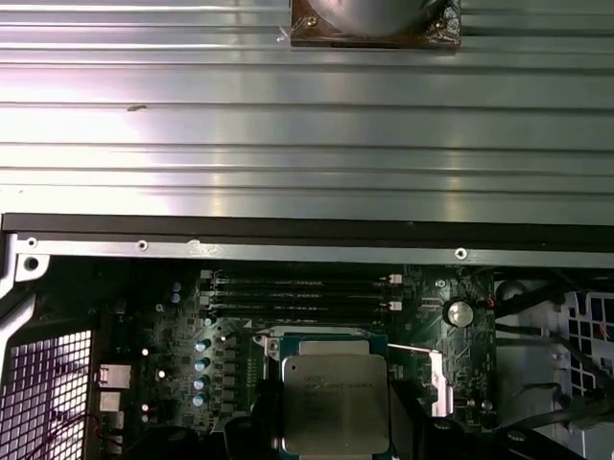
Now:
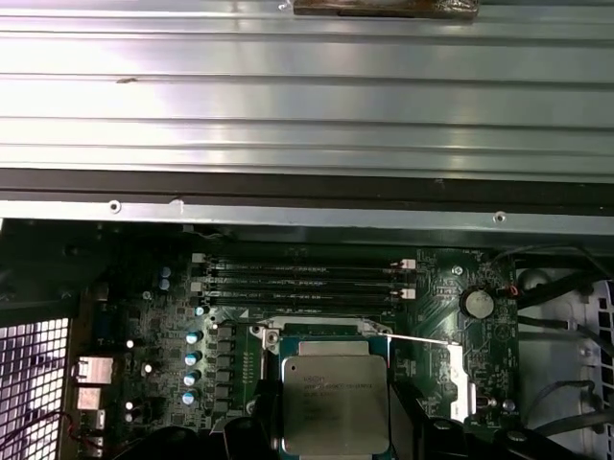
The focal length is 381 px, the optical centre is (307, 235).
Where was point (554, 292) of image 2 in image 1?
[528, 303]
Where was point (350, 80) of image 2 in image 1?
[343, 107]
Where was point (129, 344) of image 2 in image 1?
[145, 352]
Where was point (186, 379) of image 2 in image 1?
[196, 383]
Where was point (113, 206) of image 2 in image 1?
[141, 245]
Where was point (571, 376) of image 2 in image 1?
[544, 378]
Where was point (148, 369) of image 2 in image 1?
[161, 374]
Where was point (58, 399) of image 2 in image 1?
[83, 402]
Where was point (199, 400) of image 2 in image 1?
[207, 402]
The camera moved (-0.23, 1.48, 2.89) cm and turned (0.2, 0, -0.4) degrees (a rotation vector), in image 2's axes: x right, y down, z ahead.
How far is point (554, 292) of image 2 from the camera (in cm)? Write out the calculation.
In image 1: (528, 303)
Lens distortion: small
Without the rotation = (528, 303) rotated by (-0.2, 0, 0.4) degrees = (528, 306)
Disparity in x = 528 - 554 = -26 px
Pixels from centre = 528 - 307 = 221 px
Depth = (focal length × move right - pixels from centre × move ahead) / disparity = (381 × (-0.23) - 221 × 2.89) / (-26) = (-87.63 - 638.69) / (-26) = -726.32 / (-26) = 27.9 cm
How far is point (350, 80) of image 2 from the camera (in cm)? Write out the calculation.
In image 1: (343, 107)
Lens distortion: small
Without the rotation = (343, 107) rotated by (-0.2, 0, 0.4) degrees = (344, 109)
Disparity in y = 109 - 80 = 29 px
Pixels from centre = 109 - 235 = -126 px
Depth = (focal length × move down - pixels from centre × move ahead) / disparity = (381 × 1.48 - (-126) × 2.89) / 29 = (563.88 - (-364.14)) / 29 = 928.02 / 29 = 32.0 cm
